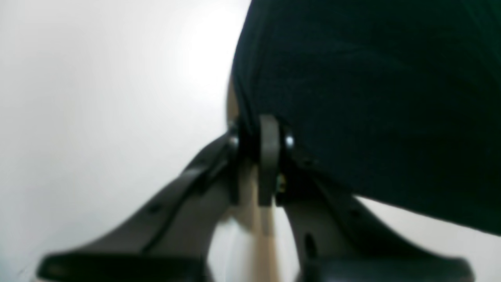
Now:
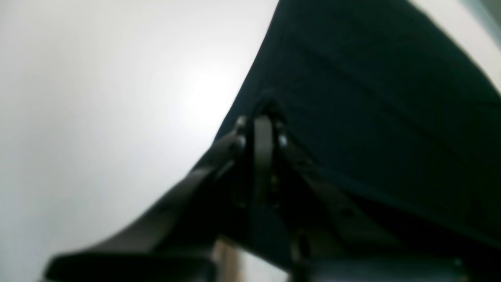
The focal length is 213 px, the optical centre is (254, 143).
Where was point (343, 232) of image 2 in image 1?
on the gripper
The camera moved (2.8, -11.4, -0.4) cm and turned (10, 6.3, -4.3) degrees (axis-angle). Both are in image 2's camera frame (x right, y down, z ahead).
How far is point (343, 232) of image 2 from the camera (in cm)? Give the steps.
Same point in image 1: it moves with the camera, so can't triangulate
Depth by eye ~ 5.6 cm
